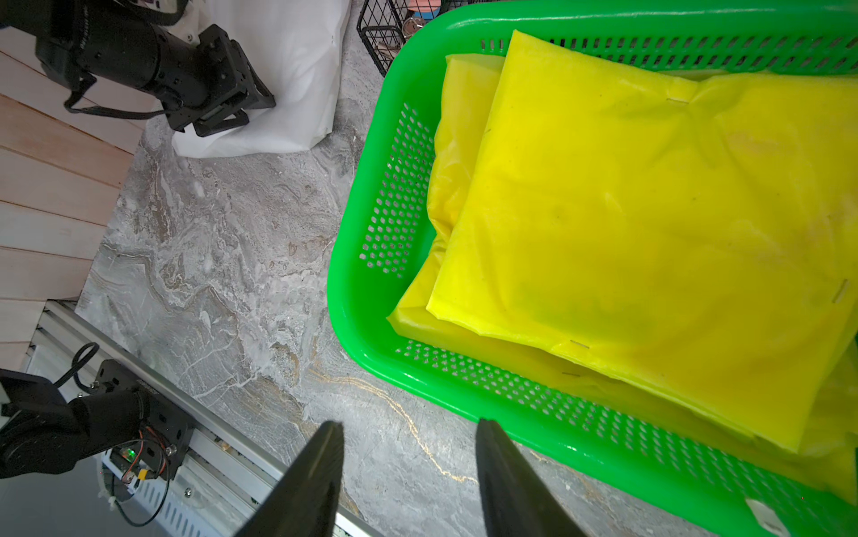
| the basket at column 389, row 239 horizontal offset from tool tip | 1 in left |
| the basket at column 389, row 239 forward separation from the gripper tips along the gripper's pointing direction | 7 in |
